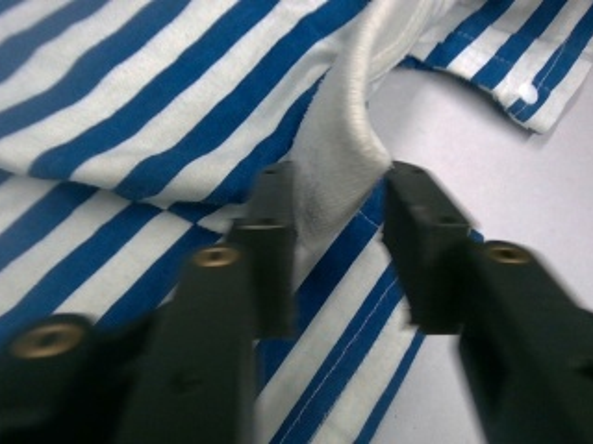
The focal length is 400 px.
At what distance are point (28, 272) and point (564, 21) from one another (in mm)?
220

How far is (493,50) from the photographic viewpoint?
155mm

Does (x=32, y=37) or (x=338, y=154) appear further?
(x=32, y=37)

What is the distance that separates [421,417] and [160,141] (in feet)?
0.37

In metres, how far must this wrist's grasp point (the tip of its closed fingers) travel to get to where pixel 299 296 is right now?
0.03

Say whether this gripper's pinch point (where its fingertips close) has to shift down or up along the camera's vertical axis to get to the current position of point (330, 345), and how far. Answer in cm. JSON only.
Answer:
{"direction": "down", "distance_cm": 4.0}

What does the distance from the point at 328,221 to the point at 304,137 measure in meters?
0.03

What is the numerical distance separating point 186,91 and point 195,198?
0.04 m

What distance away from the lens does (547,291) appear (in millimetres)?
64

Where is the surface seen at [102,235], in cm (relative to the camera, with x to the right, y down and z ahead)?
(-5.6, 0.4, 12.0)

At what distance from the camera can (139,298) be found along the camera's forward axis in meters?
0.11

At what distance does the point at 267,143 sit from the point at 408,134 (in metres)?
0.05

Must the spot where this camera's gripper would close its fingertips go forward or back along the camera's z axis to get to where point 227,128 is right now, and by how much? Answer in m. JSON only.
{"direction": "forward", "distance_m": 0.025}

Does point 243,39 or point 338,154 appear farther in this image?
point 243,39

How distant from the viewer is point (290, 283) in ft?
0.28

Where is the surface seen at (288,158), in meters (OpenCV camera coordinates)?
(-0.002, -0.020, 0.125)

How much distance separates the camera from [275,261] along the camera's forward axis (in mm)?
82

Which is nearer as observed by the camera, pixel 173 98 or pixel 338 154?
pixel 338 154

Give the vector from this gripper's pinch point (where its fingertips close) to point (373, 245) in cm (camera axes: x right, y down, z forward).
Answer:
(1.2, 1.1, 1.0)

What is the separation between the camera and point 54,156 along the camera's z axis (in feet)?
0.39

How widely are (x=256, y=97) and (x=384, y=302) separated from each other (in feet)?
0.26

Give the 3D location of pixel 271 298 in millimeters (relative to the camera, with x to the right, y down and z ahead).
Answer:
(-5, 16, 84)

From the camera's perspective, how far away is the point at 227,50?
138mm

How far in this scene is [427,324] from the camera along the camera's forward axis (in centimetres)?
8.2

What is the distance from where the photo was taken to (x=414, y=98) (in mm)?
142
